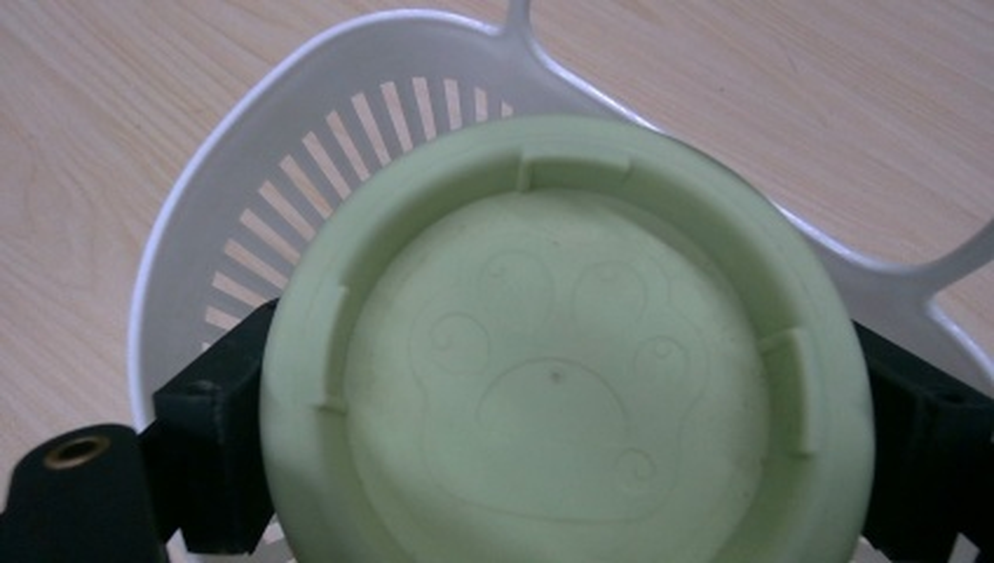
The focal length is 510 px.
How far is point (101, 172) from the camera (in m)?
0.22
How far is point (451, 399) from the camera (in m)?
0.07
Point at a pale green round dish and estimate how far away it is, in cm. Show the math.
Position in the image: (563, 378)
Edges: (270, 340), (854, 340)
Size in the image = 854 - 270 = 584 px
True size ≈ 7.9 cm
Distance = focal length · true size / size in the image = 510 · 7.9 / 584 = 6.9 cm
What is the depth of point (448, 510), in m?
0.07
